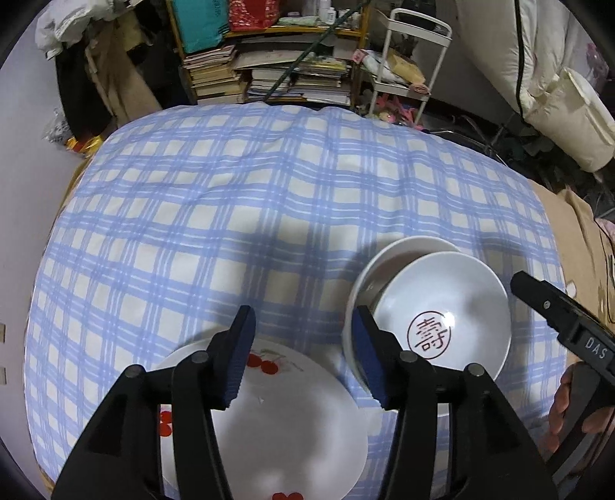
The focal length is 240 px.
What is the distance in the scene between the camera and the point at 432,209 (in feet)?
0.799

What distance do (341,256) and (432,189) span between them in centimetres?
15.1

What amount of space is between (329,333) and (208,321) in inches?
4.15

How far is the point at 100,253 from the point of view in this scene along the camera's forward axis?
0.685 feet

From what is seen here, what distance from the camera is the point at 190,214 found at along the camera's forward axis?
23.2 centimetres

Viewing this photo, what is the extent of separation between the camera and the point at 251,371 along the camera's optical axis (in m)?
0.170

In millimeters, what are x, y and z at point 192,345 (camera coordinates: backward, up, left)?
(-152, -71, 83)

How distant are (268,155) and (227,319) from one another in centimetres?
18.6

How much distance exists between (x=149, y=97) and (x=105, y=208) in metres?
0.769

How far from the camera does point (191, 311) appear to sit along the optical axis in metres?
0.193

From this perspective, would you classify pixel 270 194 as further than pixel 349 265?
Yes

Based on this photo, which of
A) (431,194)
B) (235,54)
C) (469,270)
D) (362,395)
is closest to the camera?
(469,270)

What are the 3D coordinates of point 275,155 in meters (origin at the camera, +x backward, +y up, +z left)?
(-0.260, 0.110, 0.034)

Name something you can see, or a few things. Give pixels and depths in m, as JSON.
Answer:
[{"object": "cloth", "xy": [246, 215], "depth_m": 0.226}, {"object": "white bowl", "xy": [446, 307], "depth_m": 0.159}, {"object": "plate", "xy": [291, 430], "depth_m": 0.157}]

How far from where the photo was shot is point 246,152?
0.270m

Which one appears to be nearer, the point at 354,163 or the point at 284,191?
the point at 284,191

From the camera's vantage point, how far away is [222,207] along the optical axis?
0.233 metres

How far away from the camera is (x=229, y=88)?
75.2cm
